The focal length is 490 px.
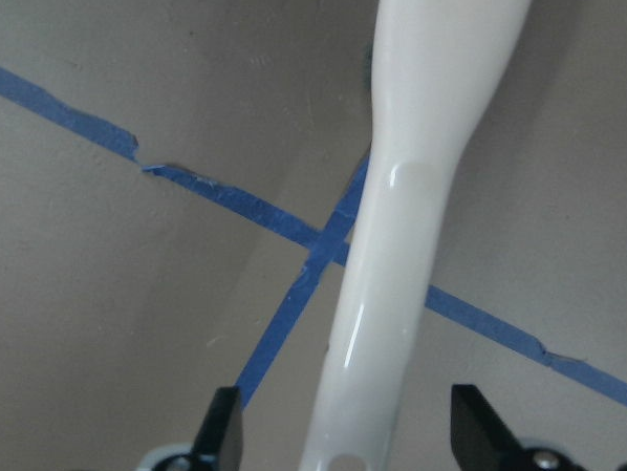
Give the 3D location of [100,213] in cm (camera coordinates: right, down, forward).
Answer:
(-8.6, -0.9, 19.5)

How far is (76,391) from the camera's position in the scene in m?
0.224

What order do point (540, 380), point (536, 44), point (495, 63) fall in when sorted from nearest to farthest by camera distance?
point (495, 63), point (536, 44), point (540, 380)

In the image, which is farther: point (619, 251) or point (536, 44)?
point (619, 251)

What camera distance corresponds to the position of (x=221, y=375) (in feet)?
0.722

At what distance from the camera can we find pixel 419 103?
129mm

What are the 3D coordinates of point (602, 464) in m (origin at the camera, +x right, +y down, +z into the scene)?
(0.139, 0.110, 0.235)

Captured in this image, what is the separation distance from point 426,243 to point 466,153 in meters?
0.062

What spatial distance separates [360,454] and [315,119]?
117 millimetres

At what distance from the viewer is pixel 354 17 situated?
171mm

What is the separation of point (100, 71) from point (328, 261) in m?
0.113

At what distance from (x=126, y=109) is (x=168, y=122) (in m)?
0.016

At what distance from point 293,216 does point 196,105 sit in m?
0.056

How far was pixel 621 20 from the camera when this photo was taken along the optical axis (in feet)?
0.560

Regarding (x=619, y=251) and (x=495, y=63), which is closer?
(x=495, y=63)

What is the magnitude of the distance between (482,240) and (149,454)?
180 mm

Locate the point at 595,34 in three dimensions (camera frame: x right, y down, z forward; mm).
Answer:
(100, -71, 172)

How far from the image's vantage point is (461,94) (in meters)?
0.131

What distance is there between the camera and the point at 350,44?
0.174m

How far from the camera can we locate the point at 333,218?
195 millimetres

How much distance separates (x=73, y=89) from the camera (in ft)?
0.589

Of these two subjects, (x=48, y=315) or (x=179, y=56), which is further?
(x=48, y=315)

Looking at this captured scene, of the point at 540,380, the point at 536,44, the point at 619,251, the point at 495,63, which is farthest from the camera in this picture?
the point at 540,380
